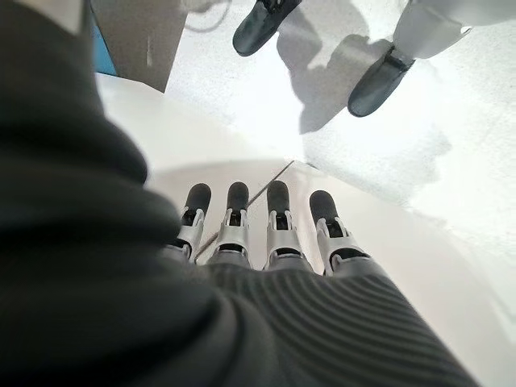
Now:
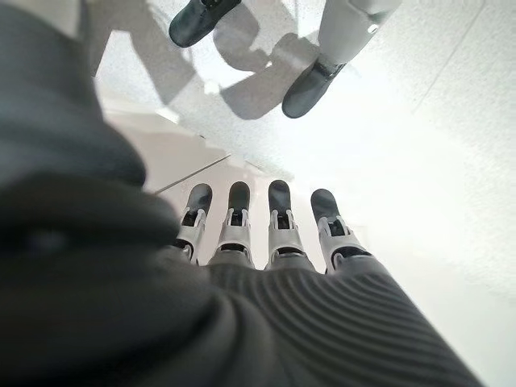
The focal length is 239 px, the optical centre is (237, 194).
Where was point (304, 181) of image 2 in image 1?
[372, 183]
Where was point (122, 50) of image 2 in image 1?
[187, 66]
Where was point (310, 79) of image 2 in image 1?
[380, 74]
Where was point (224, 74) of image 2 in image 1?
[284, 77]
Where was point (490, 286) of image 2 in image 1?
out of view
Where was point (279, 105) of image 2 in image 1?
[344, 104]
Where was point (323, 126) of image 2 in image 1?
[395, 123]
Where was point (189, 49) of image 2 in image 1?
[252, 56]
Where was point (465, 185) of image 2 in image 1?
out of view
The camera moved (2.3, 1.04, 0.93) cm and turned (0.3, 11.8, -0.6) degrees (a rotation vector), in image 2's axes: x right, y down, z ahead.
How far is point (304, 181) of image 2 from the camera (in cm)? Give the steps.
In image 1: (372, 183)
Lens distortion: small
With the camera's turn undone = (372, 183) rotated by (-0.3, -11.8, 0.6) degrees = (313, 186)
Shift in x = 313 - 304 = 9 px, too small to triangulate
Depth by eye ~ 52.5 cm
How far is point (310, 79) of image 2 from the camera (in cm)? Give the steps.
In image 1: (380, 74)
Lens distortion: small
With the camera's turn undone = (380, 74) rotated by (-0.3, -11.8, 0.6) degrees = (321, 88)
Shift in x = 321 - 310 = 11 px
Pixels from centre = 321 - 237 = 84 px
Depth = (focal length * move right - pixels from centre * move ahead) / shift = (239 * 2.3 - 84 * 0.93) / 11 = (549.7 - 78.12) / 11 = 471.58 / 11 = 42.9 cm
